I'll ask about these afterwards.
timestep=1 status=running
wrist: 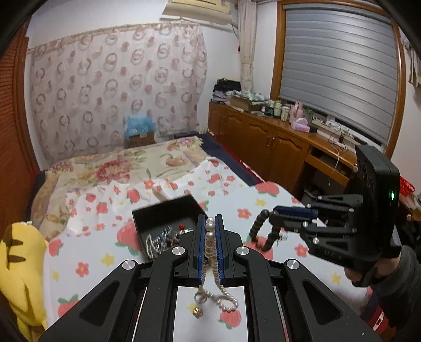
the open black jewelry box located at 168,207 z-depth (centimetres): 32
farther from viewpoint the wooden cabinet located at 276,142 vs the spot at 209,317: wooden cabinet located at 276,142
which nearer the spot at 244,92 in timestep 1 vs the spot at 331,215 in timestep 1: spot at 331,215 in timestep 1
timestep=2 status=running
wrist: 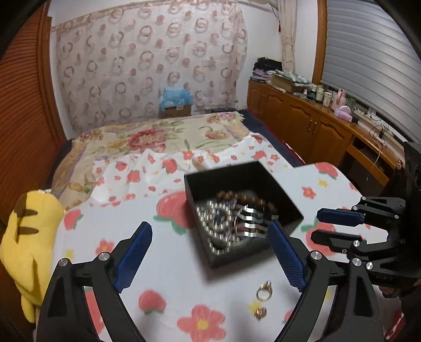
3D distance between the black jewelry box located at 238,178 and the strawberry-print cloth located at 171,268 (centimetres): 17
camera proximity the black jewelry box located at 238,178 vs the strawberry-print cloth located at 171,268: strawberry-print cloth
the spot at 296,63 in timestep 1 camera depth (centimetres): 129
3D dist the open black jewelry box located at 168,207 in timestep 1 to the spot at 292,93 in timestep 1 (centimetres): 189
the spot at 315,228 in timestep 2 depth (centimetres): 23
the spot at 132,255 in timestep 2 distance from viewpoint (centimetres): 8
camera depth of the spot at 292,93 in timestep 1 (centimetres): 150
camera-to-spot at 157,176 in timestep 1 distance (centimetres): 97
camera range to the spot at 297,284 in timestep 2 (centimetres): 6
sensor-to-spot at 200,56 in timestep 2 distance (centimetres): 150
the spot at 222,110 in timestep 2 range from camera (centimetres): 188
